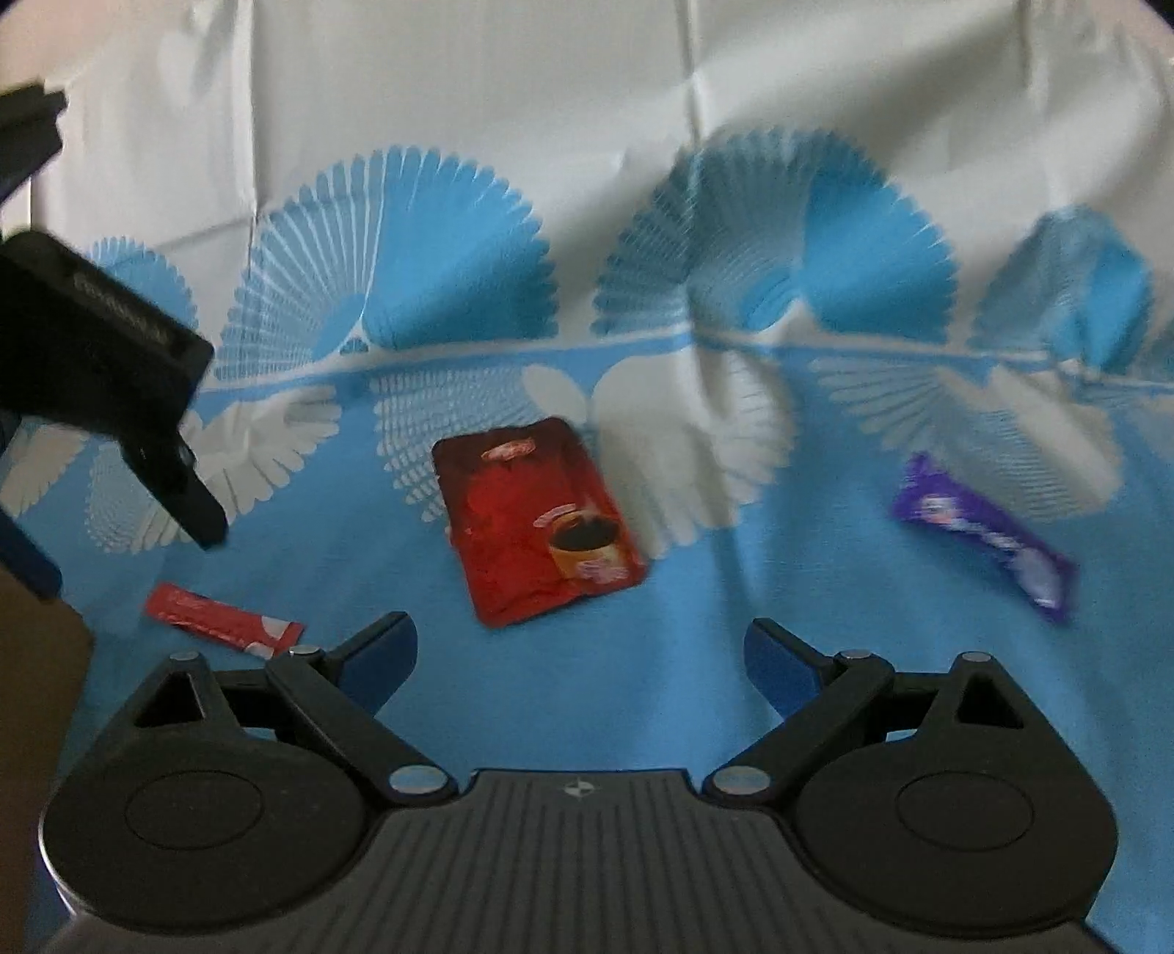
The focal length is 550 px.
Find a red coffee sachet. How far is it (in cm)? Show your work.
Location: (540, 534)
Edges: (451, 540), (606, 490)
Size in the image = √((606 - 451)² + (540 - 490)²) = 163 px
Actual size ≈ 7.8 cm
Distance from the camera = focal length × actual size / size in the image = 550 × 7.8 / 163 = 26.3 cm
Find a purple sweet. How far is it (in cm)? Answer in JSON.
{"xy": [931, 498], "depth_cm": 23.5}
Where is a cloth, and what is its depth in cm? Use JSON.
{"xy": [784, 249], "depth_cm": 32.5}
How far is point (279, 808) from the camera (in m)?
0.047
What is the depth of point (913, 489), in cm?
24.2
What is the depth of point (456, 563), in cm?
24.9
